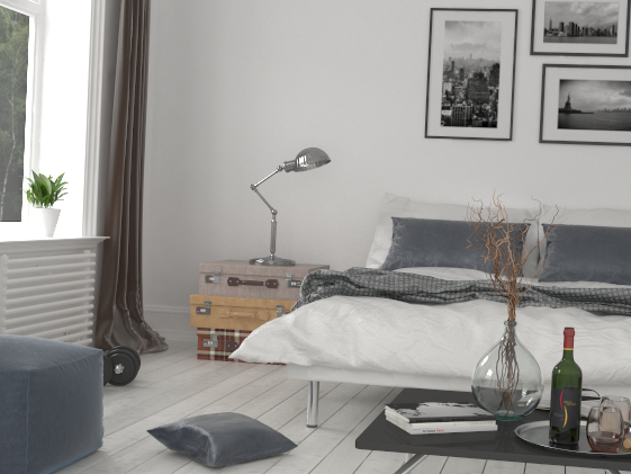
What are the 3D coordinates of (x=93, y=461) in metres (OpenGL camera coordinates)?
(-0.76, -0.77, -3.53)

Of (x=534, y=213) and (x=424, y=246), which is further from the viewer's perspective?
(x=534, y=213)

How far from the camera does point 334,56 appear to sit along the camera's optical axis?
6.33 meters

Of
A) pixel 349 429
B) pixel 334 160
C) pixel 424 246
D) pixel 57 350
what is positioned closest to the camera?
pixel 57 350

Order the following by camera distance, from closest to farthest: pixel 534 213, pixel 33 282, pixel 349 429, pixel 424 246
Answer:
pixel 349 429 → pixel 33 282 → pixel 424 246 → pixel 534 213

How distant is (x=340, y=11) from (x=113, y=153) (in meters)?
1.67

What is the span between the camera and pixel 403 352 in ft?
12.7

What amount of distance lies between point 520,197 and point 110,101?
252cm

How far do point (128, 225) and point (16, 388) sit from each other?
2.93 metres

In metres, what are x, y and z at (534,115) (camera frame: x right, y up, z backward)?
(1.35, 0.75, -6.03)

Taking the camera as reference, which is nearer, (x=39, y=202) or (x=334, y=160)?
(x=39, y=202)

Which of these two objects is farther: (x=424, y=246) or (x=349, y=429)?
(x=424, y=246)

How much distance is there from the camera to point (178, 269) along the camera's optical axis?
6614mm

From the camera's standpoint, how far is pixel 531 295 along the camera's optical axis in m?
4.21

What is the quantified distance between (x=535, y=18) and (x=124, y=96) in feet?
8.25

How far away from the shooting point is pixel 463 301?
430 cm

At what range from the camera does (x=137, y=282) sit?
616cm

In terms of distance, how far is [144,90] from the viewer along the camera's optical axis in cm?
625

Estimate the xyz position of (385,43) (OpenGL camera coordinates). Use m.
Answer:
(0.44, 1.22, -6.25)

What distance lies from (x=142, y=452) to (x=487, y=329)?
136 centimetres

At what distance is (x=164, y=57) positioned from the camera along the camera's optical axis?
21.7 ft

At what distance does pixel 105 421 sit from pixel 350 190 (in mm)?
2628

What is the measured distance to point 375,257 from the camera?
19.1ft
